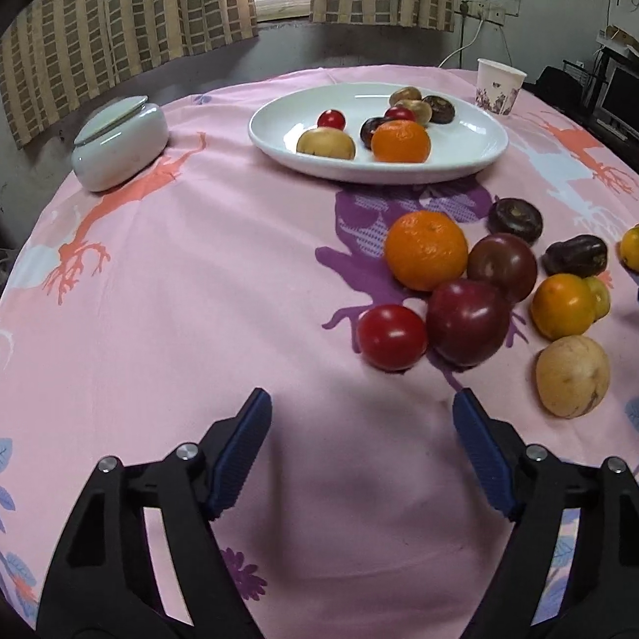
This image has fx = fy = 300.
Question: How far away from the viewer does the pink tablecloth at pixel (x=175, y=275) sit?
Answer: Maybe 167 millimeters.

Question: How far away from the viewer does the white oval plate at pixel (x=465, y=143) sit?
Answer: Maybe 268 millimeters.

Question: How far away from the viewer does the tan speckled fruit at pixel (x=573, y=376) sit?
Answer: Maybe 108 millimeters.

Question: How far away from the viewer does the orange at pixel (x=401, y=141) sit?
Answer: Maybe 198 millimeters.

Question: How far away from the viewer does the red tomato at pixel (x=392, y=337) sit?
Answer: Maybe 125 millimeters.

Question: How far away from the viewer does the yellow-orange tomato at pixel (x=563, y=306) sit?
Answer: Maybe 130 millimeters.

